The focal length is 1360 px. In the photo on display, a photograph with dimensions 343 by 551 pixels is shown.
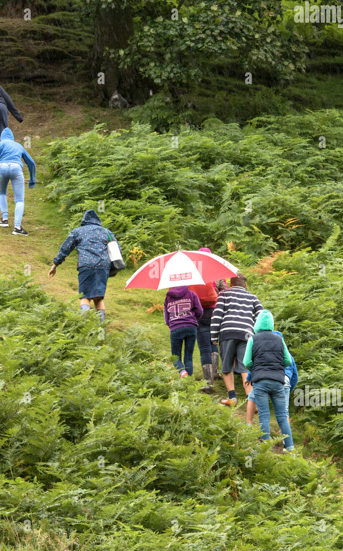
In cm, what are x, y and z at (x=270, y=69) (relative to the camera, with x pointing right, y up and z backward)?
(290, 606, -4008)

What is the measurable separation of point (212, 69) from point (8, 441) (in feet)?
112

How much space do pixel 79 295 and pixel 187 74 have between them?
1826 cm

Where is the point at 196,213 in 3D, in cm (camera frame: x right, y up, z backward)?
(56, 141, -3088)

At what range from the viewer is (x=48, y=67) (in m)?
45.7

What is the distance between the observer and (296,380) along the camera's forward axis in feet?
59.0

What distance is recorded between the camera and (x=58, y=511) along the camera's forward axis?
40.3 ft

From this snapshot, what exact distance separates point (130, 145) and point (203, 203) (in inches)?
142

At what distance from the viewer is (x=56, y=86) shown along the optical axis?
44.7m

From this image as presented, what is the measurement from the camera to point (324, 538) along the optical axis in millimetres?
12839

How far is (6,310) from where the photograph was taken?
20.4 meters

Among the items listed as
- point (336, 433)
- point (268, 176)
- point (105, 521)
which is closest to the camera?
point (105, 521)

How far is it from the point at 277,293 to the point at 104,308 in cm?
302

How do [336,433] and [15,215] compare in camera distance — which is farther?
[15,215]

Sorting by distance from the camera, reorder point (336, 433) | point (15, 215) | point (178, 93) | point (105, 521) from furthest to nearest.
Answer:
point (178, 93), point (15, 215), point (336, 433), point (105, 521)

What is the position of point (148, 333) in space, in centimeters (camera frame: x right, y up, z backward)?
(-39, -97, -2297)

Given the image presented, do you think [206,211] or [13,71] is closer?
[206,211]

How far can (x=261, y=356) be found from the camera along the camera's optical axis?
16.4 metres

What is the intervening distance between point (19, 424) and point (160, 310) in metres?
10.8

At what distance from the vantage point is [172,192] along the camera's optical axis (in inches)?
1256

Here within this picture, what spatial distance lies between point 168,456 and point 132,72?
2904 cm

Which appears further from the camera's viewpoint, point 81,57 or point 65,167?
point 81,57

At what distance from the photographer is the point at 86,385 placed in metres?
16.3
